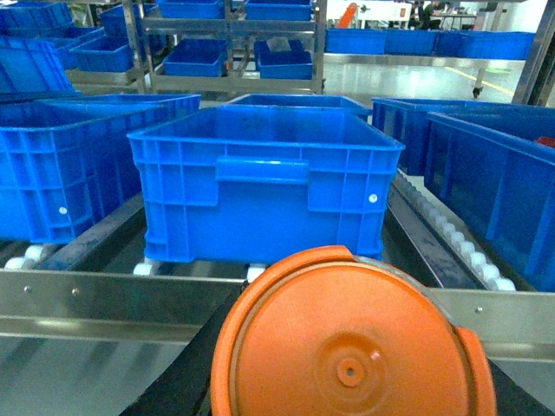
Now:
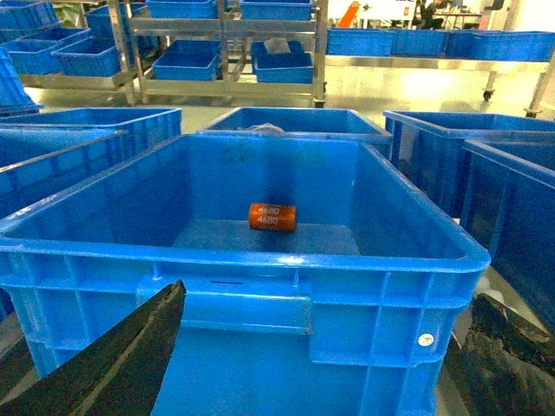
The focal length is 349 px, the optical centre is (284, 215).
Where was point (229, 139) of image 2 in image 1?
[247, 110]
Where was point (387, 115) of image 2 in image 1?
[374, 101]
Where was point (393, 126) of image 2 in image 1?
[378, 108]
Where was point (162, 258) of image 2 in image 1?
[230, 142]
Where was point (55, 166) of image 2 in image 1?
[127, 123]
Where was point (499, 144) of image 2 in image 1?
[452, 114]
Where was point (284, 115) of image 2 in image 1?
[287, 100]
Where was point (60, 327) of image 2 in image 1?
[167, 191]
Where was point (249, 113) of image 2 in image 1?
[257, 98]
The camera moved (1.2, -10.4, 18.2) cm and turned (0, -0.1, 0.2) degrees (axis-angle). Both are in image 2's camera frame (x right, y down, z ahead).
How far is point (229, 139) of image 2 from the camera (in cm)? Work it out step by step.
Same point in image 1: (247, 110)
Lens distortion: small
With the camera's turn undone = (247, 110) rotated by (0, 0.1, -0.2) degrees = (247, 110)
Disparity in y = 110 − 139 = -29 px
Pixels from centre = 110 − 215 = -105 px
Depth = (focal length × move down − pixels from centre × move ahead) ÷ disparity = (349 × (-10.4) − (-105) × 18.2) ÷ (-29) = (-3629.6 − (-1911)) ÷ (-29) = -1718.6 ÷ (-29) = 59.3 cm
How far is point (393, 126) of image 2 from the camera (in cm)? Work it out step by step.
Same point in image 1: (378, 108)
Lens distortion: small
With the camera's turn undone = (378, 108) rotated by (0, 0.1, -0.2) degrees = (378, 108)
Disparity in y = 108 − 126 = -18 px
Pixels from centre = 108 − 215 = -107 px
Depth = (focal length × move down − pixels from centre × move ahead) ÷ disparity = (349 × (-10.4) − (-107) × 18.2) ÷ (-18) = (-3629.6 − (-1947.4)) ÷ (-18) = -1682.2 ÷ (-18) = 93.5 cm
